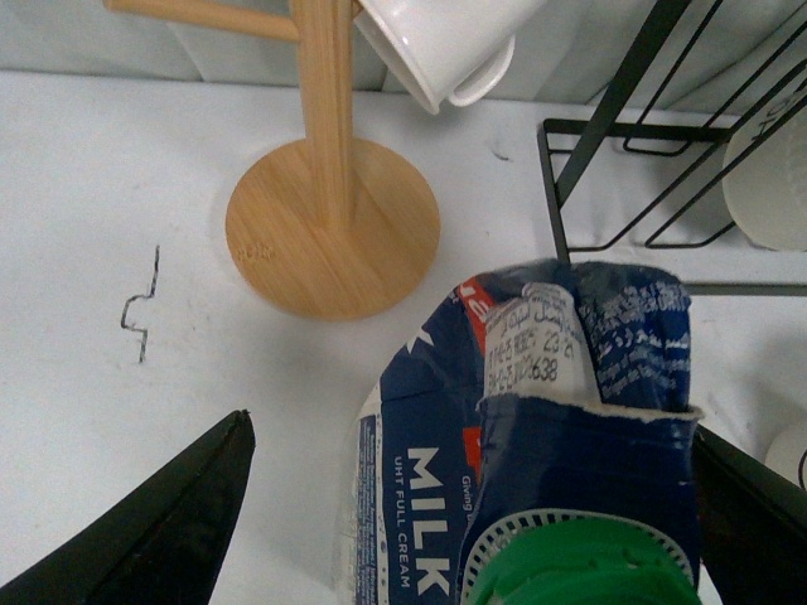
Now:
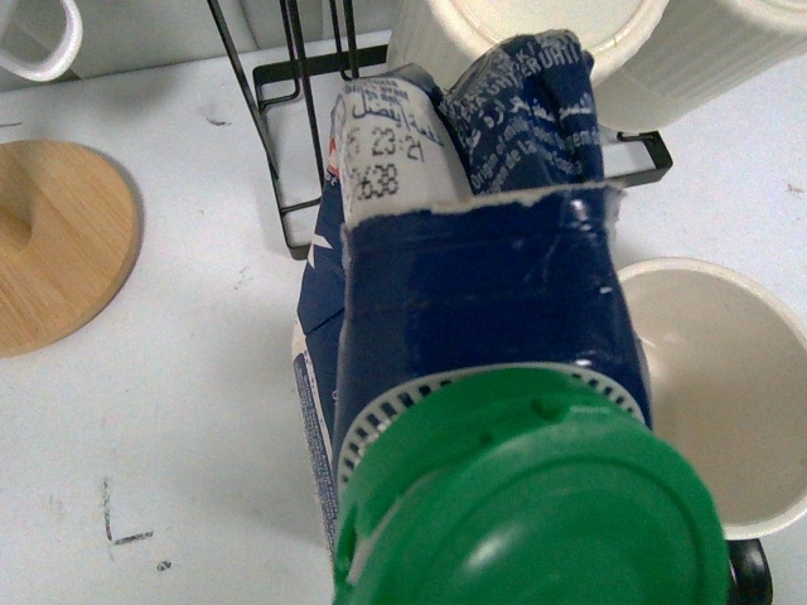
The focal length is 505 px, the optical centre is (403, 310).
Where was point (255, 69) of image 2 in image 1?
[546, 120]
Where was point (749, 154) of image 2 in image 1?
out of view
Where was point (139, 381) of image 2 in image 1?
hidden
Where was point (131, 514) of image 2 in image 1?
hidden
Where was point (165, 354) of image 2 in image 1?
hidden
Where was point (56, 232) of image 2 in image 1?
[376, 223]
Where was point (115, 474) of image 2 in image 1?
hidden
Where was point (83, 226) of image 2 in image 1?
[399, 223]
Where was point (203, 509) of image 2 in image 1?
hidden
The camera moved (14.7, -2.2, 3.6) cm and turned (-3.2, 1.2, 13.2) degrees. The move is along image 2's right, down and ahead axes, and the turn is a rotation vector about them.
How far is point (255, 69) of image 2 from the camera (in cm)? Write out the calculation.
Same point in image 1: (546, 120)
Lens distortion: small
With the camera's turn undone = (546, 120) rotated by (3.2, -1.2, -13.2) degrees = (487, 61)
Parallax in x = 487 - 255 = 232 px
Pixels from centre = 487 - 403 = 84 px
Depth = (focal length * move right - pixels from centre * move ahead) / parallax = (505 * 14.7 - 84 * 3.6) / 232 = (7423.5 - 302.4) / 232 = 7121.1 / 232 = 30.7 cm
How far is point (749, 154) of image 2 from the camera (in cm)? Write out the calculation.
Same point in image 1: out of view, so can't triangulate
Depth by eye ~ 31.0 cm
